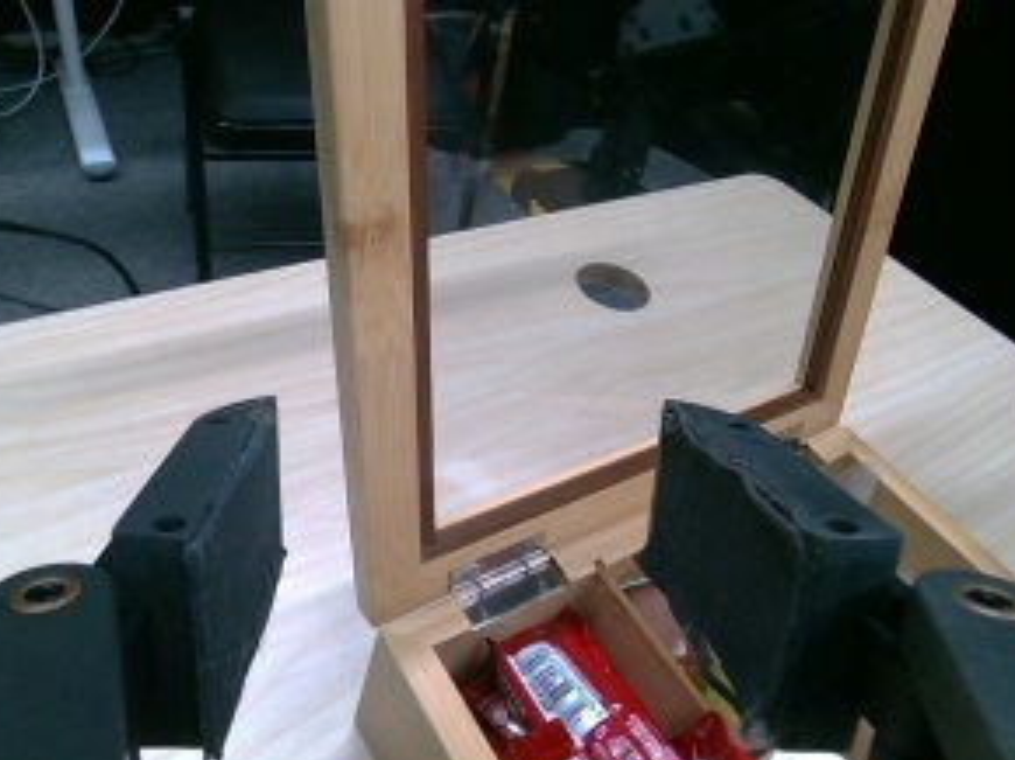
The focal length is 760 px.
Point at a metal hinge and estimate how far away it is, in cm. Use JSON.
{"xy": [516, 576], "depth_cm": 25.0}
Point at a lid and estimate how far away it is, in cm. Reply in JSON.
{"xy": [582, 306], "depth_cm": 23.5}
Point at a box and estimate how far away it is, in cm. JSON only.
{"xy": [428, 530], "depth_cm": 23.1}
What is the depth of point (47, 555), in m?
0.31
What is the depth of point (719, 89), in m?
0.23
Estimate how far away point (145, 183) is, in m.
1.59
